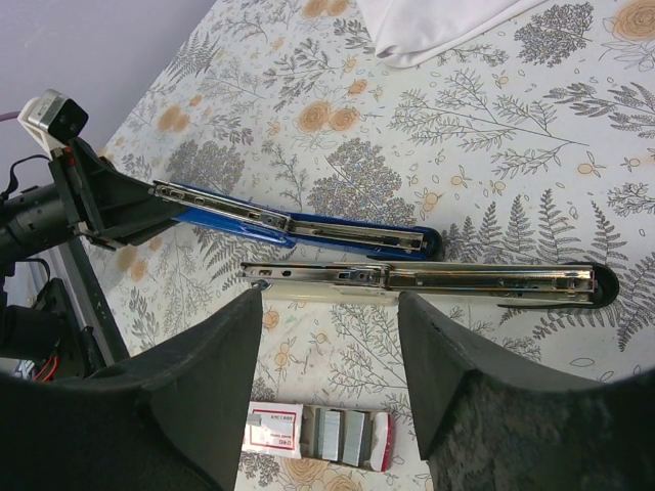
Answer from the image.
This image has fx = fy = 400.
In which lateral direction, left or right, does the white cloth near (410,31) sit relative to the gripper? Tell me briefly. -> Right for the white cloth near (410,31).
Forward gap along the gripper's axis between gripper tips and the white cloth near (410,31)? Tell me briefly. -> 0.313 meters forward.
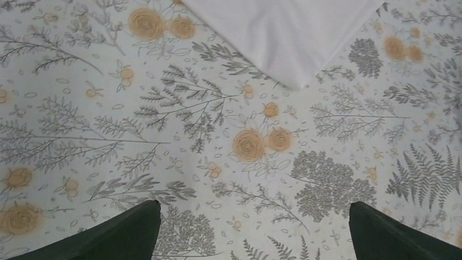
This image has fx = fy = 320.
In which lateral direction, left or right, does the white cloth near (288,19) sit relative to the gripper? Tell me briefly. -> Right for the white cloth near (288,19).
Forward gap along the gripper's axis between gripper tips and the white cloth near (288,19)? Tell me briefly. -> 0.323 meters forward.
